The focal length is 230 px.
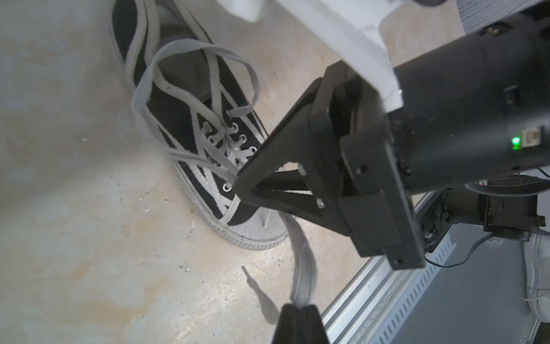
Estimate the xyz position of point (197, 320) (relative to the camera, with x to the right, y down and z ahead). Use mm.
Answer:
(-77, 141, 242)

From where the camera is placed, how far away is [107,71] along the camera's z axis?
0.724 ft

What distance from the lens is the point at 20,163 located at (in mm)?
196

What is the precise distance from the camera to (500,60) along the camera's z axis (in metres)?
0.067

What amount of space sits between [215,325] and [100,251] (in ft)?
0.422

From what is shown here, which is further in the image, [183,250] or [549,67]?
[183,250]

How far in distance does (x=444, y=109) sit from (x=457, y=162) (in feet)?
0.056

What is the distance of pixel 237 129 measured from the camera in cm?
20.9

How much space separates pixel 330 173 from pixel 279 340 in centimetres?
5.9

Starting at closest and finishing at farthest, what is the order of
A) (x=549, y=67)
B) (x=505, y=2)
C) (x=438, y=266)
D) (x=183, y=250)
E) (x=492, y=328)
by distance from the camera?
(x=549, y=67), (x=183, y=250), (x=438, y=266), (x=505, y=2), (x=492, y=328)

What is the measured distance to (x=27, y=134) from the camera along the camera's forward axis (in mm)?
199

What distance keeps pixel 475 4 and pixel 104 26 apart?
2.223ft

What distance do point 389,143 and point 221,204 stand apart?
175mm

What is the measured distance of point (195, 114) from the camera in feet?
0.620

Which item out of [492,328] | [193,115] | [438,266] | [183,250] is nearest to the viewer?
[193,115]

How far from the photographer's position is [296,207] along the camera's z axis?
0.437 feet

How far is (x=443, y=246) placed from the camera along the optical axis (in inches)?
16.48

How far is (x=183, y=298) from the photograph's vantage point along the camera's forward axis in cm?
23.7

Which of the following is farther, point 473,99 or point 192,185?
point 192,185

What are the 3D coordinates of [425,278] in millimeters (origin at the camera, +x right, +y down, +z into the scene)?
(269, 177, 395)

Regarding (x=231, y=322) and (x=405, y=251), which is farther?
(x=231, y=322)

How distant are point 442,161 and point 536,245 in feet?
2.609

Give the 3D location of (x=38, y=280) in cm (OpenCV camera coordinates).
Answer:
(-18.4, 8.0, 19.7)
